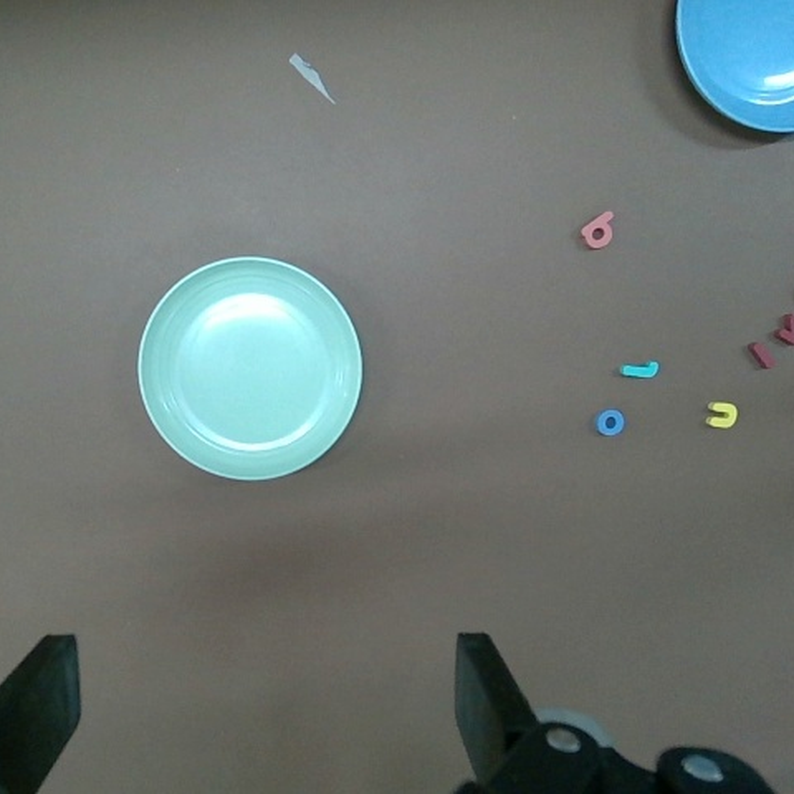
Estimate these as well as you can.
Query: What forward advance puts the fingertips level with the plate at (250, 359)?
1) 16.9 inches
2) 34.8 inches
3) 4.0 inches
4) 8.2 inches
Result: 1
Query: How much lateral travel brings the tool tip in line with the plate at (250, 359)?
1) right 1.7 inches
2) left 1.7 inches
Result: 2
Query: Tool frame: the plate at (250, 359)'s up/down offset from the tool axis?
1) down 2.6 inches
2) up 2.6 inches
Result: 2
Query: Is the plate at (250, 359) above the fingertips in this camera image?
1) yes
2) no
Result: 1
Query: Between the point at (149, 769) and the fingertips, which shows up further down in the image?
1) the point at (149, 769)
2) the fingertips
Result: 1
